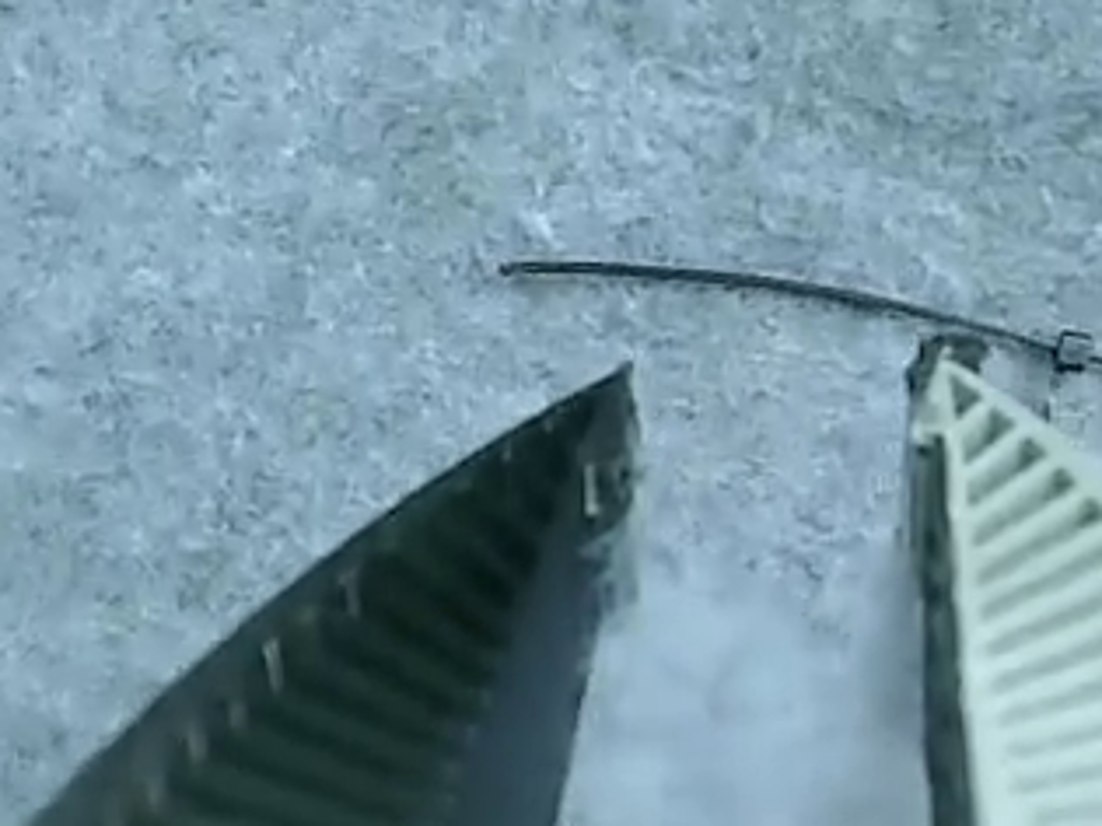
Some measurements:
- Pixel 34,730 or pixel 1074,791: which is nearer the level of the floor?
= pixel 34,730
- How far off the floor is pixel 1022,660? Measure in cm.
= 11.1
